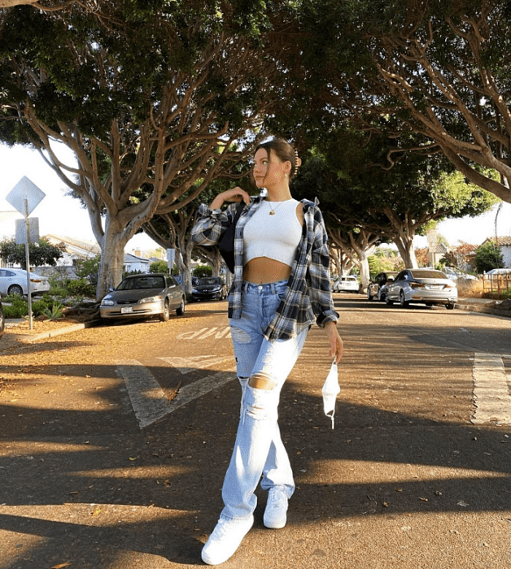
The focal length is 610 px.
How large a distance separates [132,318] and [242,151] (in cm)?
765

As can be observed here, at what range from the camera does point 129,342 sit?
11906mm

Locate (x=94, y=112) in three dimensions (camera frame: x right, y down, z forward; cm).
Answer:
(-405, -434, 1538)

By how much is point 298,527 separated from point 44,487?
5.43 ft

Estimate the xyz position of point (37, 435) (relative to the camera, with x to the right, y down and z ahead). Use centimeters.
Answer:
(-181, 125, 505)

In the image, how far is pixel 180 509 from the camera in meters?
3.36

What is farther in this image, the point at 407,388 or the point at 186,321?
the point at 186,321

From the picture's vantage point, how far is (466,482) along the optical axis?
12.2 feet

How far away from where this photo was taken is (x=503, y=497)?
11.4ft

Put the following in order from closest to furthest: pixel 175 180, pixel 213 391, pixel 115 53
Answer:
pixel 213 391 < pixel 115 53 < pixel 175 180

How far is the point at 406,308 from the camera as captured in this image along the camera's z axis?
22734mm

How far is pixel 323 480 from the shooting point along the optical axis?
12.4 feet

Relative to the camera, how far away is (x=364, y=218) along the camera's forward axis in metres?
38.6

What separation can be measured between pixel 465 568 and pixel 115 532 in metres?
1.67

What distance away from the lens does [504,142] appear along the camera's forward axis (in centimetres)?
1577

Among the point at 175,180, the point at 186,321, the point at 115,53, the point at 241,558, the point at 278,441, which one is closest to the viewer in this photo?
the point at 241,558

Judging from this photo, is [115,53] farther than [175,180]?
No

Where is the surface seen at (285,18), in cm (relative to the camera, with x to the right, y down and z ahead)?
(74, -663, 1519)

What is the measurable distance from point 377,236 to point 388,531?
156ft

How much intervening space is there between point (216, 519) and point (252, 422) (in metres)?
0.67

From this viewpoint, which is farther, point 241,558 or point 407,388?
point 407,388

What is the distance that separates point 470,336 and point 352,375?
4967 mm

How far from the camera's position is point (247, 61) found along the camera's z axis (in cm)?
1764
